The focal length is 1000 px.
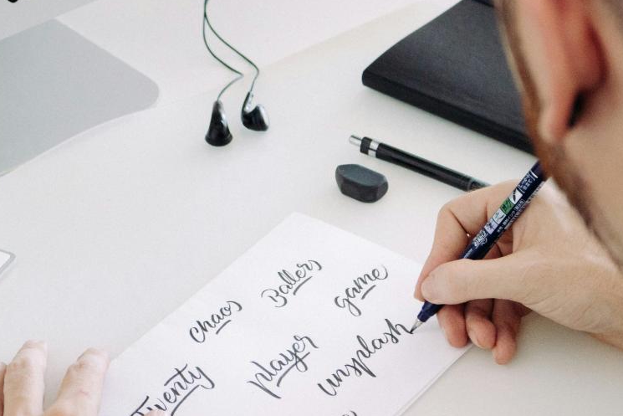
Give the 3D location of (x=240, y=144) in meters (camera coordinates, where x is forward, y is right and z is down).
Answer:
(0.93, -0.07, -0.06)

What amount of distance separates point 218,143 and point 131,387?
284 mm

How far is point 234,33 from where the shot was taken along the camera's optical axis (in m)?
1.07

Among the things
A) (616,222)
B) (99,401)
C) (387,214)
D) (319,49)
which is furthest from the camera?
(319,49)

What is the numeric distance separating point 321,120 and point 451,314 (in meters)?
0.27

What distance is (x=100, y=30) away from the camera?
109cm

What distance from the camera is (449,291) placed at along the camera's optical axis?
73 cm

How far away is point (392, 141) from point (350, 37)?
18cm

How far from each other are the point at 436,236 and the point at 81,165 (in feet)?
1.11

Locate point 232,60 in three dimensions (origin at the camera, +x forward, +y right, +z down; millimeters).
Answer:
(1031, -81, -151)

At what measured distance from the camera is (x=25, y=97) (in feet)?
3.19

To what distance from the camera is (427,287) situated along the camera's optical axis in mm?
743

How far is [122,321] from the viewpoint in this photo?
77 cm

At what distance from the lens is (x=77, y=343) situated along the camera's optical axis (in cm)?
75

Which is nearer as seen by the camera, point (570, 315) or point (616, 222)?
point (616, 222)

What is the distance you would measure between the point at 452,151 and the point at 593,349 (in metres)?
0.25

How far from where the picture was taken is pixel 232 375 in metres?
0.72

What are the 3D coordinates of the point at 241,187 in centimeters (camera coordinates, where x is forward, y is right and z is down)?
(88, -6, -2)

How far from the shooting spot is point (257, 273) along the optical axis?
79cm

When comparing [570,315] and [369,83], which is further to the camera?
[369,83]

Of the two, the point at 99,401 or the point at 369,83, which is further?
the point at 369,83

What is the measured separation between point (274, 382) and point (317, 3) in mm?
528

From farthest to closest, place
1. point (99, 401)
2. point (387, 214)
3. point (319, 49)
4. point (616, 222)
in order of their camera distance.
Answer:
point (319, 49) → point (387, 214) → point (99, 401) → point (616, 222)
